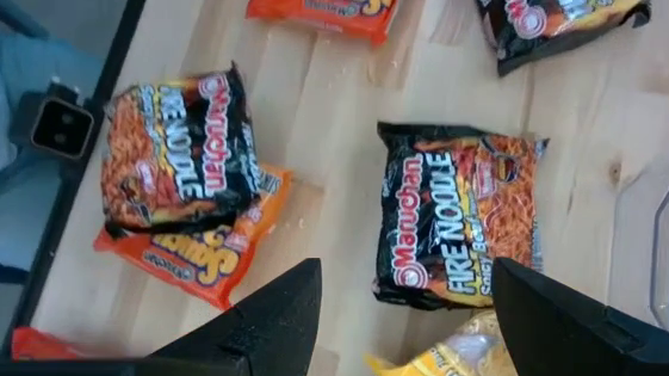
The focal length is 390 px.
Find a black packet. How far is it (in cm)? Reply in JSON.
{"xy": [459, 215], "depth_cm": 26.9}
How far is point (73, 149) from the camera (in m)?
0.340
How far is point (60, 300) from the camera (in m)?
0.334
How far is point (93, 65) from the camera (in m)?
0.374
